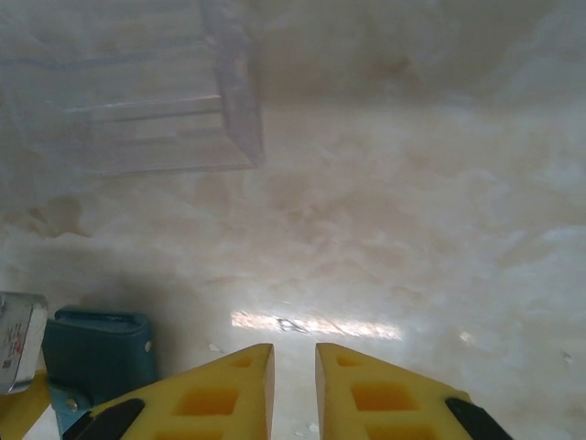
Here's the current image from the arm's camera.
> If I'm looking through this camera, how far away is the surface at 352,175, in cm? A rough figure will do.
~19 cm.
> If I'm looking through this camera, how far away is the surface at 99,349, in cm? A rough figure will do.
~21 cm.
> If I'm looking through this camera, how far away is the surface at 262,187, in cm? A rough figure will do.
~20 cm.
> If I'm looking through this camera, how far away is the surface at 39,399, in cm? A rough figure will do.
~23 cm.
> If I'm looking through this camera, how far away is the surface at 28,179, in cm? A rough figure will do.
~22 cm.
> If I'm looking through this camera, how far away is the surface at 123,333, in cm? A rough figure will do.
~21 cm.
